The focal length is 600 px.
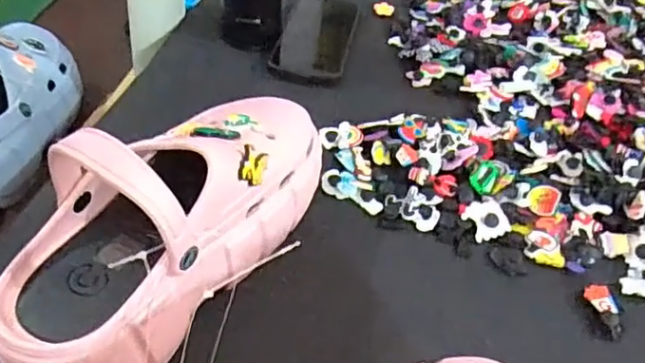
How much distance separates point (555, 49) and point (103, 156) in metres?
0.52

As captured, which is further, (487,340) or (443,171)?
(443,171)

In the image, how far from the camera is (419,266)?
44.5 cm

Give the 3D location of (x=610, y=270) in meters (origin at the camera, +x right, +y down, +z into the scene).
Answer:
(0.217, 0.067, 0.455)

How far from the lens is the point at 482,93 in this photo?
23.51 inches

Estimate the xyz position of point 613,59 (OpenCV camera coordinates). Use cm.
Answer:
(30.6, -12.9, 63.7)

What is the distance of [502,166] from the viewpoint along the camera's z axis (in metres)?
0.51

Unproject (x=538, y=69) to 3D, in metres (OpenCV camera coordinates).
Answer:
(0.222, -0.115, 0.622)

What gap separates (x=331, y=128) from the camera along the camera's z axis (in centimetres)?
54.9

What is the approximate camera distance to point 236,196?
1.218 feet

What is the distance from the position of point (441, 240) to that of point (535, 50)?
29.9cm

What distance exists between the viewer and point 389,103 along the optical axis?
59.5 centimetres

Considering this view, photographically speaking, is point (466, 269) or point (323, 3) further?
point (323, 3)

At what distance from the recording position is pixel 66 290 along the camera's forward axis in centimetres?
34.7

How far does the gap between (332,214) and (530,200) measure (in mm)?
159

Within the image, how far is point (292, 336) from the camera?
390 millimetres

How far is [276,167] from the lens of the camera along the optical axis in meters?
0.41

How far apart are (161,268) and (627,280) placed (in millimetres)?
331

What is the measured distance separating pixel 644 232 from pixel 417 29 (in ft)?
1.08

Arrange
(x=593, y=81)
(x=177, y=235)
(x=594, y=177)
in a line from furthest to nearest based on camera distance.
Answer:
(x=593, y=81) > (x=594, y=177) > (x=177, y=235)

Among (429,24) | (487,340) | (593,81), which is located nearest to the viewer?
(487,340)

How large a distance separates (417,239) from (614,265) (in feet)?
0.49

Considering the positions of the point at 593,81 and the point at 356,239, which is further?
the point at 593,81
